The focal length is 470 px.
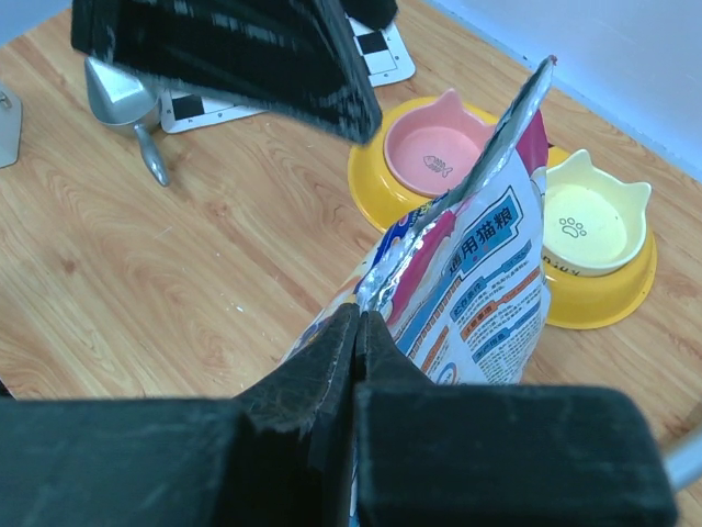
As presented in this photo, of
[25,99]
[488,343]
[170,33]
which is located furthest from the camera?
[25,99]

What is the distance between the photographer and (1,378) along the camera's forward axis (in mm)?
484

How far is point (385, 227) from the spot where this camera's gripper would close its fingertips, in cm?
39.0

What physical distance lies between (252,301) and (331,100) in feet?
1.269

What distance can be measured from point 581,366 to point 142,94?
59.2 centimetres

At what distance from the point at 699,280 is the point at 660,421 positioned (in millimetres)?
170

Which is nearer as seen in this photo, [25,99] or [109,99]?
[109,99]

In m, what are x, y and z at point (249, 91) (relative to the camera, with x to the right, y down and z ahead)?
(-0.030, -0.052, 0.143)

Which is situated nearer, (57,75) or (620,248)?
(620,248)

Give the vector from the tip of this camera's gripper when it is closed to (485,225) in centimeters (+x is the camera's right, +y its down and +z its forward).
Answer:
(6.8, -3.7, 9.3)

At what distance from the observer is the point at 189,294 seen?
51.4 cm

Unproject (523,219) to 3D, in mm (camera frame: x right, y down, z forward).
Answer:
(98, -25, 261)

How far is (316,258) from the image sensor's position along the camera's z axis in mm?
527

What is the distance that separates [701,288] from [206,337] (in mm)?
542

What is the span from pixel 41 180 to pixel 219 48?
1.808 ft

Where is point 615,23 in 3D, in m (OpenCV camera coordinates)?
(0.311, -0.282, 0.529)

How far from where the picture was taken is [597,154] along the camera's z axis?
57.2cm

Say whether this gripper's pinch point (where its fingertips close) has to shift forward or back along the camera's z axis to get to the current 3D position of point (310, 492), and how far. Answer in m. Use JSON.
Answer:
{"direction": "back", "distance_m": 0.088}

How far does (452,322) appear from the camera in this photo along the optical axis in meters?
0.267

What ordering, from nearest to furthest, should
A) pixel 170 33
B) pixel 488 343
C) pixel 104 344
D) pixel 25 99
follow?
pixel 170 33, pixel 488 343, pixel 104 344, pixel 25 99

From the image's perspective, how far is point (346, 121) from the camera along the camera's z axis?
0.151 metres

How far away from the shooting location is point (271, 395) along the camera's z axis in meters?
0.082

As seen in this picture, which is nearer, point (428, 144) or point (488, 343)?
point (488, 343)

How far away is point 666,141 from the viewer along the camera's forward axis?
0.579 metres

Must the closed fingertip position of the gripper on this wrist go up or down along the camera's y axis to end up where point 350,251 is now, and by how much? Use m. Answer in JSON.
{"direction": "up", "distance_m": 0.030}

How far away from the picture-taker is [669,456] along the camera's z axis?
412 mm
